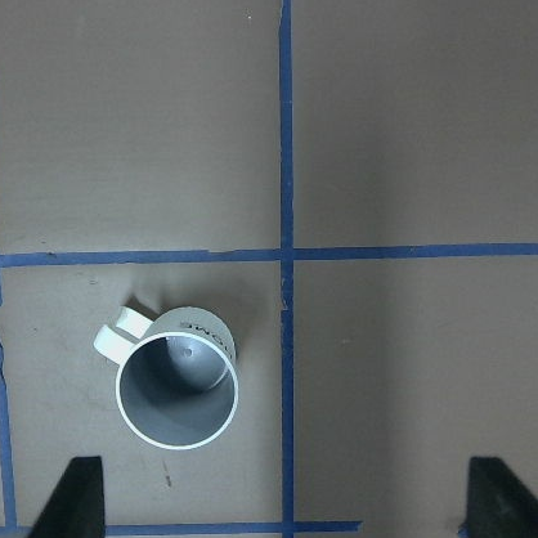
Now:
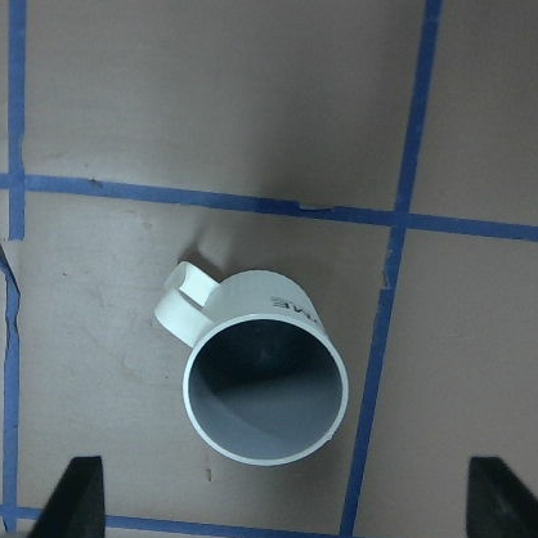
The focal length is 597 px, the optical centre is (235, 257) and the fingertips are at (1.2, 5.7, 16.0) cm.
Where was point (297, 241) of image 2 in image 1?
[211, 280]
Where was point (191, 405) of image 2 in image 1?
[126, 413]
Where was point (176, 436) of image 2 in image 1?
[138, 450]
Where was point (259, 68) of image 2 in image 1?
[163, 155]
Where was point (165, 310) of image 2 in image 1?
[101, 342]
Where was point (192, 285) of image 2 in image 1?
[129, 323]
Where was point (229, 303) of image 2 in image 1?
[151, 331]
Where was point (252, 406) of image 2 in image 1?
[180, 410]
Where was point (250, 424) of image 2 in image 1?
[178, 424]
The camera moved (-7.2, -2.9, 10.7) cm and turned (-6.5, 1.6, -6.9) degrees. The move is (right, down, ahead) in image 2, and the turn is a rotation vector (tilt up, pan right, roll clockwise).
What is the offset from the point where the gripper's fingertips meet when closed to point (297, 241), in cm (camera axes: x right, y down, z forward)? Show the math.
Match in image 1: (211, 280)
Lens distortion: small
Corrected for the turn = (211, 280) rotated by (6.5, -1.6, 6.9) degrees = (196, 208)
Shift in x = 196 − 297 = -101 px
Pixels from centre = 196 − 235 = -39 px
Depth = (focal length × move right − pixels from centre × move ahead) / shift = (597 × (-7.2) − (-39) × 10.7) / (-101) = (-4298.4 − (-417.3)) / (-101) = -3881.1 / (-101) = 38.4 cm
Right of the camera = (x − centre x) × depth / focal length = (297 − 235) × 38.4 / 597 = 4.0 cm
Down from the camera = (y − centre y) × depth / focal length = (241 − 257) × 38.4 / 597 = -1.0 cm
Offset = (right, down, depth) − fingertips = (4.0, -1.0, 38.4) − (1.2, 5.7, 16.0) = (2.8, -6.7, 22.4) cm
Between the fingers? no
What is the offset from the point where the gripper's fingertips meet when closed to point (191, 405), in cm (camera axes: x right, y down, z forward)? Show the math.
Match in image 1: (126, 413)
Lens distortion: small
Corrected for the turn = (126, 413) rotated by (6.5, -1.6, 6.9) degrees = (98, 328)
Shift in x = 98 − 191 = -93 px
Pixels from centre = 98 − 235 = -137 px
Depth = (focal length × move right − pixels from centre × move ahead) / shift = (597 × (-7.2) − (-137) × 10.7) / (-93) = (-4298.4 − (-1465.9)) / (-93) = -2832.5 / (-93) = 30.5 cm
Right of the camera = (x − centre x) × depth / focal length = (191 − 235) × 30.5 / 597 = -2.2 cm
Down from the camera = (y − centre y) × depth / focal length = (405 − 257) × 30.5 / 597 = 7.6 cm
Offset = (right, down, depth) − fingertips = (-2.2, 7.6, 30.5) − (1.2, 5.7, 16.0) = (-3.4, 1.9, 14.5) cm
Between the fingers? no
